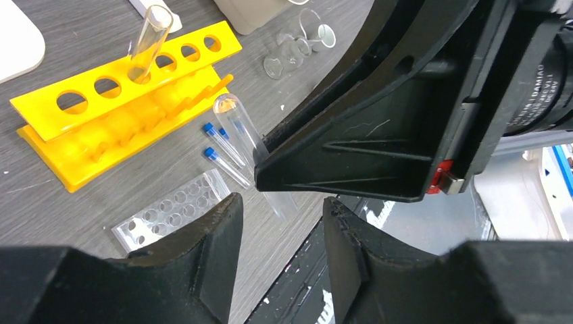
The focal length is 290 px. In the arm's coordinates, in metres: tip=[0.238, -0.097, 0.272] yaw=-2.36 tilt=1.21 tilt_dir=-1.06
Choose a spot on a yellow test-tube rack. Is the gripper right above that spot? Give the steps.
Yellow test-tube rack: pixel (84, 136)
Going straight down, the gripper lands at: (281, 198)
Error right in the image ≈ -0.092 m
Error up in the image ≈ 0.085 m
Image right, in the arm's axes = (cos(yaw), sin(yaw)) = (cos(-2.36), sin(-2.36)) = (-0.710, -0.704)
Image up, in the arm's axes = (-sin(yaw), cos(yaw)) = (0.704, -0.710)
Move = error right · image right + error up · image up = -0.092 · (-0.710, -0.704) + 0.085 · (0.704, -0.710) = (0.125, 0.004) m
New position = tip + move = (0.238, -0.097) + (0.125, 0.004) = (0.363, -0.093) m
Distance to move = √(0.125² + 0.004²) = 0.125 m
Lined up (within 0.02 m)? 0.125 ≥ 0.02, so no
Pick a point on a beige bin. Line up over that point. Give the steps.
Beige bin: pixel (249, 13)
Going straight down, the gripper lands at: (281, 198)
Error right in the image ≈ 0.080 m (as if seen from straight overhead; perspective puts the point's pixel left of the landing spot)
Error up in the image ≈ 0.299 m
Image right, in the arm's axes = (cos(yaw), sin(yaw)) = (cos(-2.36), sin(-2.36)) = (-0.710, -0.704)
Image up, in the arm's axes = (-sin(yaw), cos(yaw)) = (0.704, -0.710)
Move = error right · image right + error up · image up = 0.080 · (-0.710, -0.704) + 0.299 · (0.704, -0.710) = (0.154, -0.269) m
New position = tip + move = (0.238, -0.097) + (0.154, -0.269) = (0.392, -0.366) m
Distance to move = √(0.154² + (-0.269)²) = 0.310 m
Lined up before the move (within 0.02 m)? 0.310 ≥ 0.02, so no
